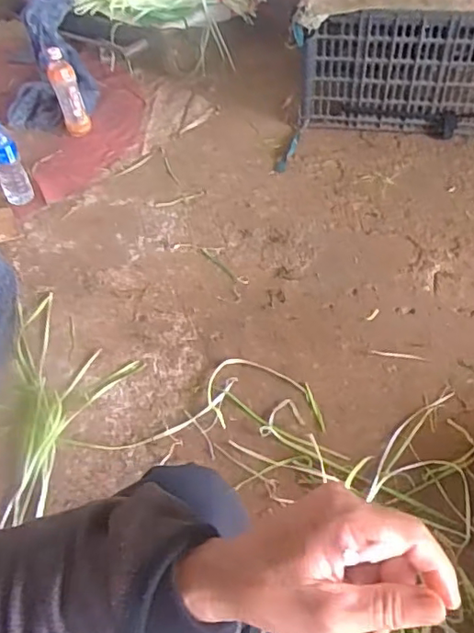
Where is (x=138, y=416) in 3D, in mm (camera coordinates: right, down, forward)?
(-174, 178, 1004)

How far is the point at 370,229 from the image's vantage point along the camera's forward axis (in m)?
1.290

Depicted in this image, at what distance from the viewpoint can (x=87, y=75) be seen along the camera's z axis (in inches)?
68.77

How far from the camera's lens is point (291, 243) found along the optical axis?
1.281m

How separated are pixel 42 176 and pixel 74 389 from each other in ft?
2.438

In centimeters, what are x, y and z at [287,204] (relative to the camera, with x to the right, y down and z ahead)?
(12.3, -26.8, 137.3)

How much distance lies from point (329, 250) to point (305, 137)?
452mm

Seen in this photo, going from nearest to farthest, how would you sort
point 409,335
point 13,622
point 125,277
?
1. point 13,622
2. point 409,335
3. point 125,277

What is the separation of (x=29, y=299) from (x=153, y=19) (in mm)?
973

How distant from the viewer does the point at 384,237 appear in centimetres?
127.5

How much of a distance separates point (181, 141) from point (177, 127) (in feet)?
0.268

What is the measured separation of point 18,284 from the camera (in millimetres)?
1236

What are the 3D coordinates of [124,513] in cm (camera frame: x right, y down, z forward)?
(-6.6, 11.5, 33.1)

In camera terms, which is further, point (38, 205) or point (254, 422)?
point (38, 205)

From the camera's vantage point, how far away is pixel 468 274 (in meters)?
1.181

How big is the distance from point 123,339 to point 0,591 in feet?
2.618

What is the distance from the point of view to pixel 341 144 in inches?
59.90

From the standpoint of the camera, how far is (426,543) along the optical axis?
271 mm

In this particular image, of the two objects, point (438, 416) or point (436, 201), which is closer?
point (438, 416)

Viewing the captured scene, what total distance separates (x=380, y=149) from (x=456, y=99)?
0.749ft

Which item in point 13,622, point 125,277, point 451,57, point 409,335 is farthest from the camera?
point 451,57

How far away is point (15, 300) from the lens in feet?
3.967
